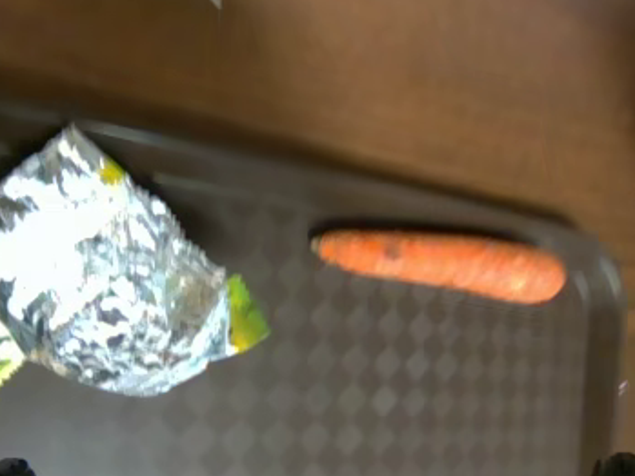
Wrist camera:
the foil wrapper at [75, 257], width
~88 mm

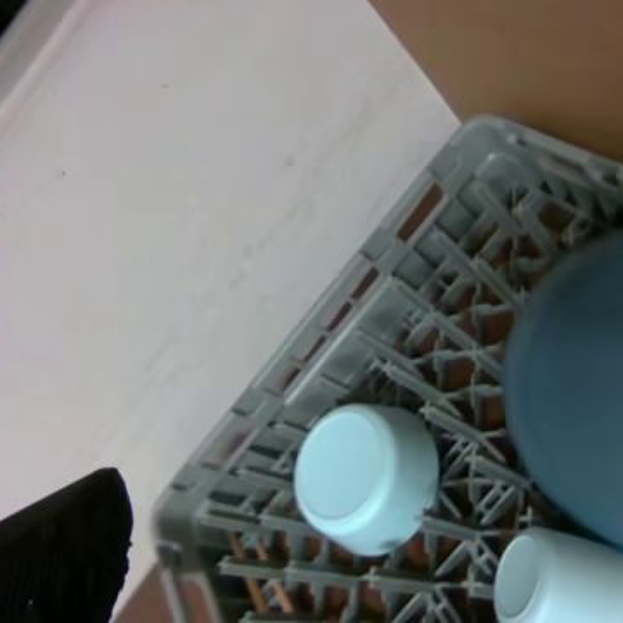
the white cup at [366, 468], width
~111 mm

